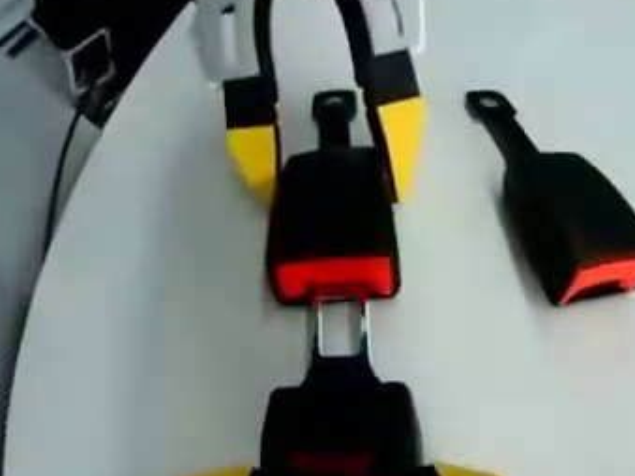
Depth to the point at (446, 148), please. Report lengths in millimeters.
Around 207 mm.

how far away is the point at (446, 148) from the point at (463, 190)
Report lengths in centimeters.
Around 3.3 cm.

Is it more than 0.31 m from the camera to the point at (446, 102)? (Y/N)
N.

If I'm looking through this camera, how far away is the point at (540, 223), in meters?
Around 0.144 m.

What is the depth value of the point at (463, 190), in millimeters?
Around 187 mm.

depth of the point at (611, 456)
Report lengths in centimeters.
Around 9.8 cm.

